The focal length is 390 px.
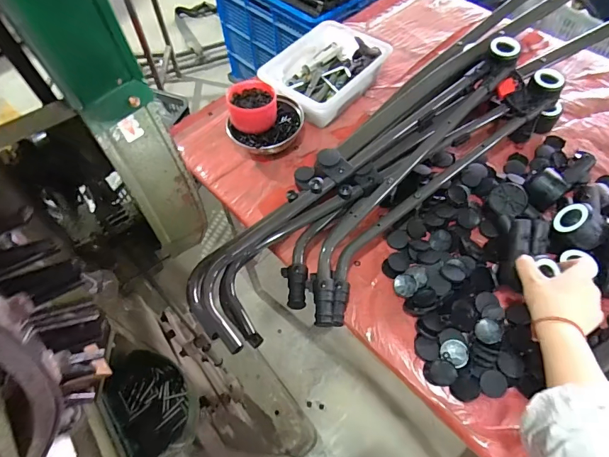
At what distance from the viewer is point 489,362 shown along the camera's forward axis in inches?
20.61

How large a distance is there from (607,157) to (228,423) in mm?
1131

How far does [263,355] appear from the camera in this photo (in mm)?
1383

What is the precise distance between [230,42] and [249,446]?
170.2 centimetres

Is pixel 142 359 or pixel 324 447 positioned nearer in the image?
pixel 142 359

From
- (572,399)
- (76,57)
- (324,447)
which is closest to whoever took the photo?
(572,399)

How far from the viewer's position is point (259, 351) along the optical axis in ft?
4.574

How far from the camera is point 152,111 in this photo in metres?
0.458

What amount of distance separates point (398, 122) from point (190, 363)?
855 millimetres

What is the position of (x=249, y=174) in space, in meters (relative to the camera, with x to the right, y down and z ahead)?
(-0.106, -0.103, 0.758)

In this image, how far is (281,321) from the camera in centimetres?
145.5

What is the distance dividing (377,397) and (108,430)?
3.280ft

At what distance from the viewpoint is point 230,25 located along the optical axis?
179.4cm

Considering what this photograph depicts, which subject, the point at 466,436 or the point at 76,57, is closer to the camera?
the point at 76,57

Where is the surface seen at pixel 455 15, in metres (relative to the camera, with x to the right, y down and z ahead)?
(0.383, -0.540, 1.002)

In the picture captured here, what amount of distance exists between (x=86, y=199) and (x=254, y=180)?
1.002 feet

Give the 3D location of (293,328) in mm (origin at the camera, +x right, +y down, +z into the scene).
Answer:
(-39, 363, 1441)

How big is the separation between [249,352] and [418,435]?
0.596 m

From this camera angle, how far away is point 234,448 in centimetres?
114.6

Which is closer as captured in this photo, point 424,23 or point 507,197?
point 507,197

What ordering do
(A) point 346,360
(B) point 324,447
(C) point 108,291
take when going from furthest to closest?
(A) point 346,360 → (B) point 324,447 → (C) point 108,291

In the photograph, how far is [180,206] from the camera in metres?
0.533

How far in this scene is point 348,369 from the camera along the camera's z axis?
1350mm
